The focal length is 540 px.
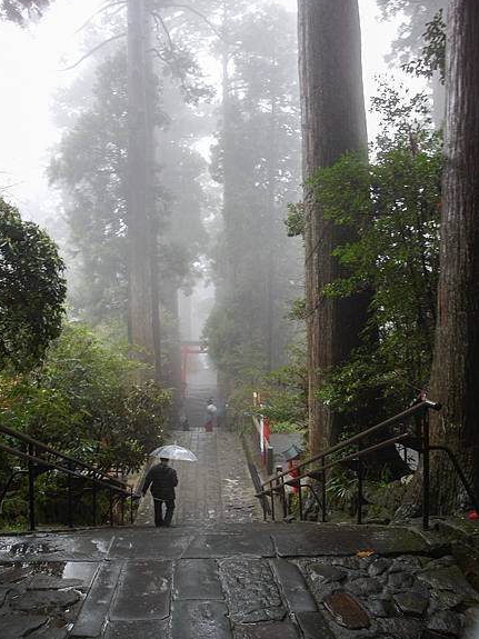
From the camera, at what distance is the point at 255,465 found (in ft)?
45.4

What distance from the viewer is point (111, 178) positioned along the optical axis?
20462mm

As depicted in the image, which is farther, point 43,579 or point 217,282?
point 217,282

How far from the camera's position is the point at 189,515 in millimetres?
10497

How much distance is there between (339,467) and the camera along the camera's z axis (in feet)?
22.8

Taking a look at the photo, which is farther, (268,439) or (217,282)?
(217,282)

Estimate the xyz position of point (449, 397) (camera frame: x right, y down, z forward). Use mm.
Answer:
(1759, 652, 4525)

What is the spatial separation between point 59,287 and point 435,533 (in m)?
4.49

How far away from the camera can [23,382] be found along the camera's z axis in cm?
704

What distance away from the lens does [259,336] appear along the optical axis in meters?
22.4

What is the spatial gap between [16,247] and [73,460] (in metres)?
2.43

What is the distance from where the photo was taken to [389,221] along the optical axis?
5.16 m

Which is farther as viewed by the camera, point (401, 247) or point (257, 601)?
point (401, 247)

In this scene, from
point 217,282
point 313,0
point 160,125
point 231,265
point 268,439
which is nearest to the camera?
point 313,0

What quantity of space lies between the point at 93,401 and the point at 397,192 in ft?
21.5

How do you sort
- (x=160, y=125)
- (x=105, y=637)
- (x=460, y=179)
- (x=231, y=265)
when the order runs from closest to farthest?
(x=105, y=637) → (x=460, y=179) → (x=160, y=125) → (x=231, y=265)

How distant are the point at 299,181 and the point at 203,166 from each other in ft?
23.0

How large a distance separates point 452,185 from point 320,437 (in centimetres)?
384

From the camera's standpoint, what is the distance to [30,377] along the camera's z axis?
26.2ft

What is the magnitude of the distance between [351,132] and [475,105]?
282 cm

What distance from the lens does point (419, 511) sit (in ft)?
15.0

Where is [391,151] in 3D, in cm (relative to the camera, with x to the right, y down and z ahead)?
(140, -155, 500)

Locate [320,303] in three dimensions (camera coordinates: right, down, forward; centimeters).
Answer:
(109, -21, 724)
